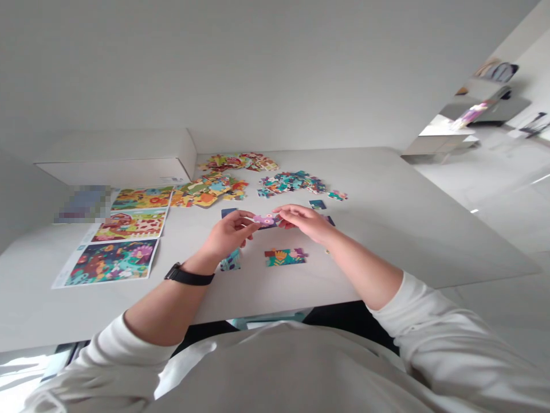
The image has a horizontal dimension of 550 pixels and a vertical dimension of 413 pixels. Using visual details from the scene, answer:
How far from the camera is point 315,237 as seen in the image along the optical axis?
37.4cm

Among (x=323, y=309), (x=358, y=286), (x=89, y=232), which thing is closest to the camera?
(x=358, y=286)

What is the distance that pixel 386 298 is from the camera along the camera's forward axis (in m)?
0.306

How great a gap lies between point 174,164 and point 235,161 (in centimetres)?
20.1

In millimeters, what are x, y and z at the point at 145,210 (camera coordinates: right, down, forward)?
(-370, 17, 506)

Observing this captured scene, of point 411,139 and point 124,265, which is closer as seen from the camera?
point 124,265

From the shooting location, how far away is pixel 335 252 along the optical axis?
357 mm

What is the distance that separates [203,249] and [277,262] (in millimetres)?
174

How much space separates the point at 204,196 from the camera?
54.6 centimetres

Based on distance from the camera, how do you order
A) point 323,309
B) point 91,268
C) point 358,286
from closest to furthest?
1. point 358,286
2. point 91,268
3. point 323,309

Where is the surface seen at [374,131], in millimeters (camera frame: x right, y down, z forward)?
(423, -425, 798)

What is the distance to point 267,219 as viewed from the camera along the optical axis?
1.313 feet

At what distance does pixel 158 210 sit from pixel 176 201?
2.28 inches

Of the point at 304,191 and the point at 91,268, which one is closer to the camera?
the point at 91,268

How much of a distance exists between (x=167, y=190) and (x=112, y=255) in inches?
10.84

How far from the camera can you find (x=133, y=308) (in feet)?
0.879

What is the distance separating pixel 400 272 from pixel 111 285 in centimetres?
58.9

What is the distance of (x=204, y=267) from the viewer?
314mm

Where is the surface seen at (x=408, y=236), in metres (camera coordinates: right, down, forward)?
(0.352, 0.105, 0.477)

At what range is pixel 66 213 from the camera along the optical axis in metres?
0.480

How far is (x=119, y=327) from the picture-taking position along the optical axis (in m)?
0.247

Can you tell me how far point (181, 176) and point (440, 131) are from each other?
2.586 m

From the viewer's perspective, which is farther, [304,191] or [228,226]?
[304,191]
